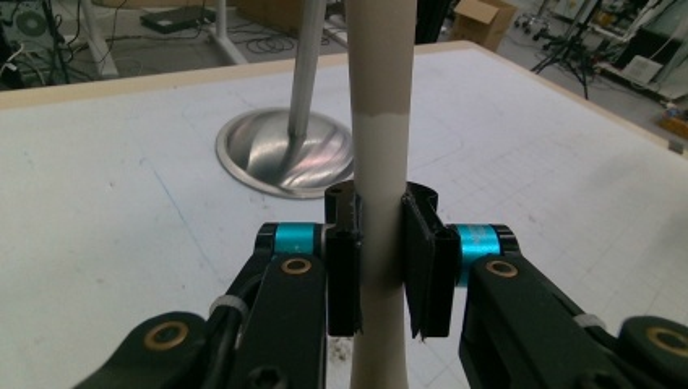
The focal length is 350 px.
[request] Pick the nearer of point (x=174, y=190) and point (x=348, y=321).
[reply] point (x=348, y=321)
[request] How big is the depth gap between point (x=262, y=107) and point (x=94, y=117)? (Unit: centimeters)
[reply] 7.0 cm
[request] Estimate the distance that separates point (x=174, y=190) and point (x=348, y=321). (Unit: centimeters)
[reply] 24.7 cm
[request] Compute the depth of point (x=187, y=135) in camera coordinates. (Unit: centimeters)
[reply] 33.6 cm
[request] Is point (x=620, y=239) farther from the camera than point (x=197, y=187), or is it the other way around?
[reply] point (x=620, y=239)
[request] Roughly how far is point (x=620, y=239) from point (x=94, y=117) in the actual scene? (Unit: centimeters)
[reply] 52.5 cm
